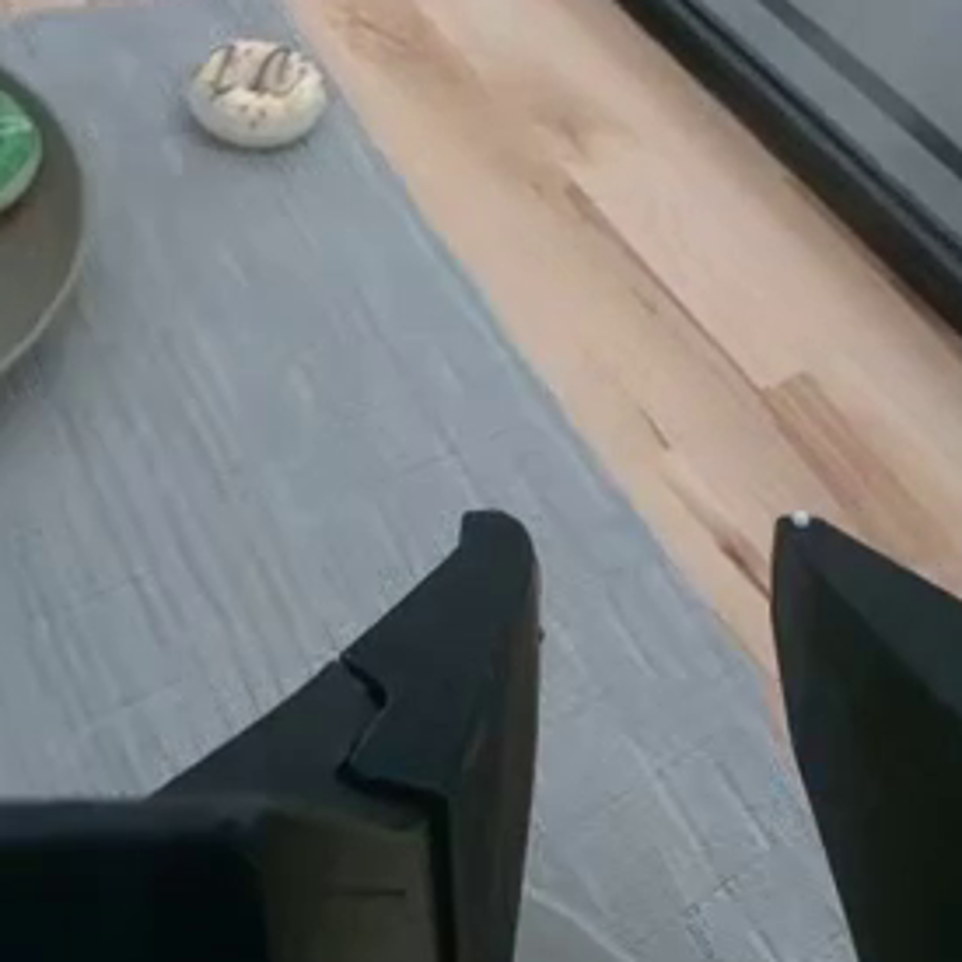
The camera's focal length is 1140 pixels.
Input: Let me know the depth of the small tan donut at (260, 89).
Output: 41.0 centimetres
Input: I'm about to grab the small tan donut at (260, 89). How wide is it?
Output: 4.6 centimetres
